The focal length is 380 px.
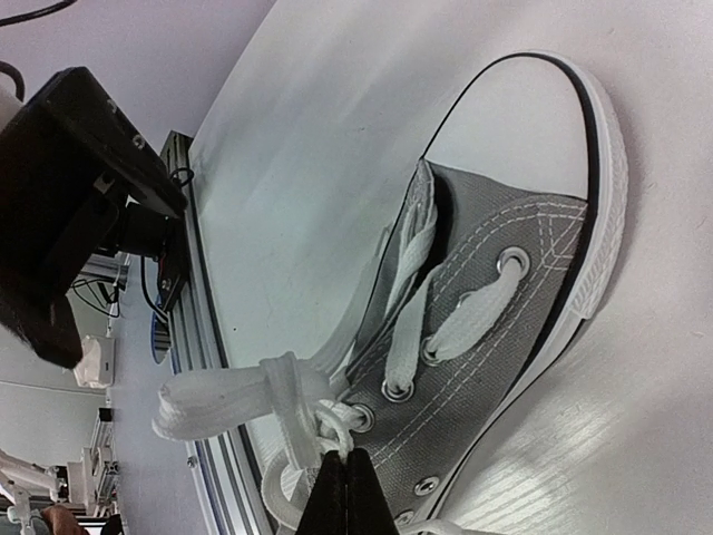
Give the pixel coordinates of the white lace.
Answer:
(280, 407)

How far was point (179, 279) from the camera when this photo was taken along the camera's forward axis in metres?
0.386

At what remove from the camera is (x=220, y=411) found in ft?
0.298

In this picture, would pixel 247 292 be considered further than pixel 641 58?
Yes

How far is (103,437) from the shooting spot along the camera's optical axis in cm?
66.0

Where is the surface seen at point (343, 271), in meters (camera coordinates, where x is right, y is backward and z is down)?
(-0.003, -0.221, 0.002)

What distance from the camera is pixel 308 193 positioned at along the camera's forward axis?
0.265 metres

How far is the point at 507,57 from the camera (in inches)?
4.60

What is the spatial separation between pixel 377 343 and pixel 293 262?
15.3cm

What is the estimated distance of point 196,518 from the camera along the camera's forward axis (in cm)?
29.3

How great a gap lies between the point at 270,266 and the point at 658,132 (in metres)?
0.255

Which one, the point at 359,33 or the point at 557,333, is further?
the point at 359,33

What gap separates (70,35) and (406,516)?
0.615 m

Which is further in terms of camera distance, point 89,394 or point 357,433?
point 89,394

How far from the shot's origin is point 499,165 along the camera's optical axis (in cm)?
10.9

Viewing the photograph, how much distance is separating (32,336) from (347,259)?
16.6 cm

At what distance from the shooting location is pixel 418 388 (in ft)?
0.349

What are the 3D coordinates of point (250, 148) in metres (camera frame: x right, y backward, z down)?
(-0.097, -0.359, -0.118)
